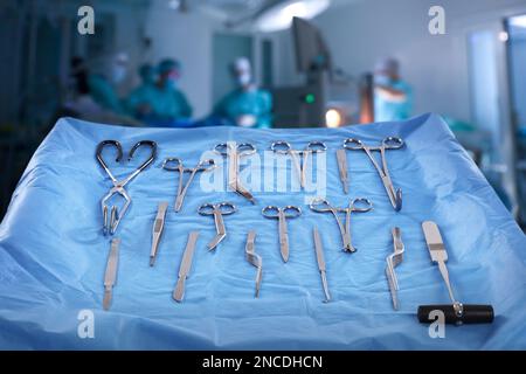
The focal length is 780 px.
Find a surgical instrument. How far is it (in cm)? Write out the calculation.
Pixel: (456, 307)
Edge pixels: (423, 222), (463, 323)
Span in pixels = sqrt((463 - 423)^2 + (323 - 222)^2) = 109 px
Physical span: about 14.1 cm
Depth = focal length * physical span / span in pixels = 780 * 14.1 / 109 = 100.9 cm
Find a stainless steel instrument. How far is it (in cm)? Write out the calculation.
Pixel: (185, 267)
Edge pixels: (177, 300), (194, 231)
Span in pixels = sqrt((194 - 177)^2 + (300 - 231)^2) = 71 px
Physical span: about 10.4 cm
Depth = focal length * physical span / span in pixels = 780 * 10.4 / 71 = 114.3 cm
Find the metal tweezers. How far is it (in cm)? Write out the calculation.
Pixel: (394, 264)
Edge pixels: (394, 309), (396, 227)
Span in pixels = sqrt((396 - 394)^2 + (309 - 227)^2) = 82 px
Physical span: about 12.0 cm
Depth = focal length * physical span / span in pixels = 780 * 12.0 / 82 = 114.1 cm
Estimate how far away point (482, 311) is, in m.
1.02
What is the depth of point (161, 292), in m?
1.10
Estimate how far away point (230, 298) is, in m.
1.09
